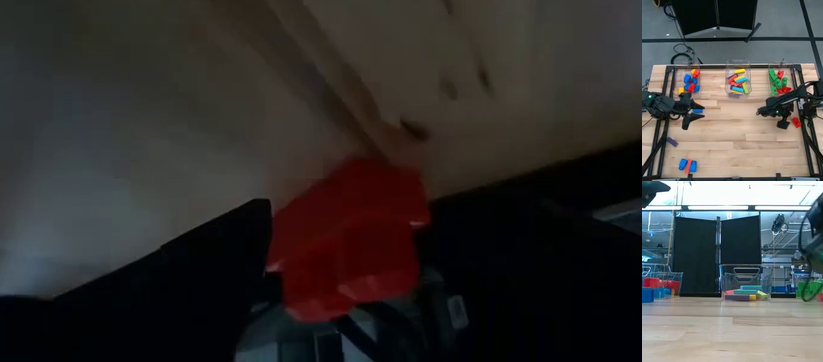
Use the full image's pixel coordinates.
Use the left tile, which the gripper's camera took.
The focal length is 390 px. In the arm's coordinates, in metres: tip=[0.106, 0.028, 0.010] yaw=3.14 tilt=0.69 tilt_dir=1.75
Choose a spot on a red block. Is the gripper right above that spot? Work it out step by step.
Red block: pixel (351, 228)
Spot straight below the gripper: (390, 147)
Gap right in the picture ≈ -0.015 m
Gap up in the picture ≈ -0.009 m
Picture right, in the arm's axes = (cos(yaw), sin(yaw)) = (cos(3.14), sin(3.14)) = (-1.000, 0.002)
Picture up, in the arm's axes = (-sin(yaw), cos(yaw)) = (-0.002, -1.000)
Move = gap right × picture right + gap up × picture up = -0.015 × (-1.000, 0.002) + (-0.009) × (-0.002, -1.000) = (0.015, 0.009) m
Target = tip + move = (0.106, 0.028) + (0.015, 0.009) = (0.121, 0.037) m
Length of the move = √(0.015² + 0.009²) = 0.017 m
Lined up (within 0.02 m)? 0.017 < 0.02, so yes
